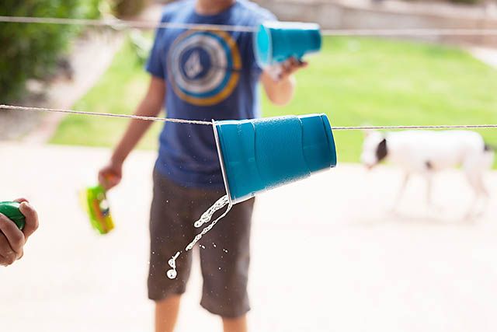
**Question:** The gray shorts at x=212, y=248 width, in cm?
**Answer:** 29.1 centimeters

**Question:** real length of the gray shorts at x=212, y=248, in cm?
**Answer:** 40.8 centimeters

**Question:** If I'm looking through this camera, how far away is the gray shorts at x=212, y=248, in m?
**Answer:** 2.351 meters

